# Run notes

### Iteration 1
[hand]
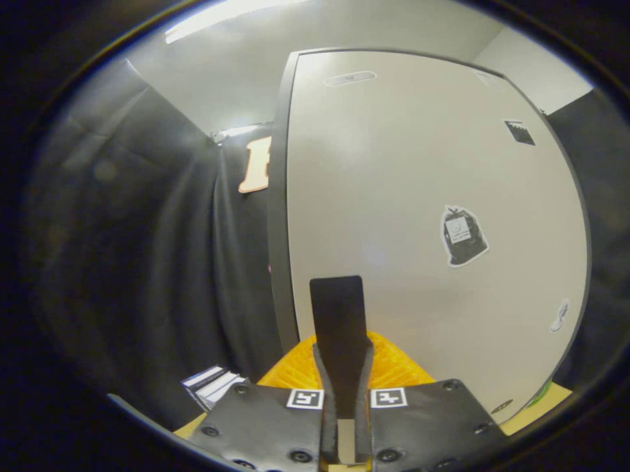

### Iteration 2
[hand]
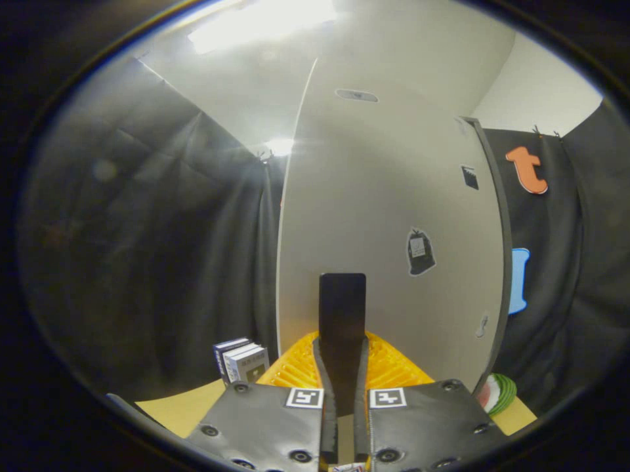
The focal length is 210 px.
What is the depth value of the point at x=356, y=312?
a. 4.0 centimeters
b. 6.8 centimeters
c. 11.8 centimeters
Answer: c
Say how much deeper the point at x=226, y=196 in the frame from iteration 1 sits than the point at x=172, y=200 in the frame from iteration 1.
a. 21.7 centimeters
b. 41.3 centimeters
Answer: a
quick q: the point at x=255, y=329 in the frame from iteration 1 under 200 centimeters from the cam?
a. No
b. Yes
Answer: b
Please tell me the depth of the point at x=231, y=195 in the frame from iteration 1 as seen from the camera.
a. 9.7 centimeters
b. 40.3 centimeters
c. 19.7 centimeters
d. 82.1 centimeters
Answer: d
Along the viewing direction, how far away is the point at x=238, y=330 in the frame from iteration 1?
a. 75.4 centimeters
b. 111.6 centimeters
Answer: a
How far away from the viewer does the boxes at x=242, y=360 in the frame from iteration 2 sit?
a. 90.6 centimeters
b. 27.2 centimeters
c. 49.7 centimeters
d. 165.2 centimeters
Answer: c
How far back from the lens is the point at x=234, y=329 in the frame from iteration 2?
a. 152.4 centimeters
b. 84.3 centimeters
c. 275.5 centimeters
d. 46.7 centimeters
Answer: b
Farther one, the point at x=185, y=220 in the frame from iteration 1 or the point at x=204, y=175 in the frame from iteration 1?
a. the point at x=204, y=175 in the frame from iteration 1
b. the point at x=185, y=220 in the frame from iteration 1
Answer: a
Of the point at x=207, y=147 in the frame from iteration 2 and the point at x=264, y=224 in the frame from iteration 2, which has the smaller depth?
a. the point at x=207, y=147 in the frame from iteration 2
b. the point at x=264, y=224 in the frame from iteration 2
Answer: a
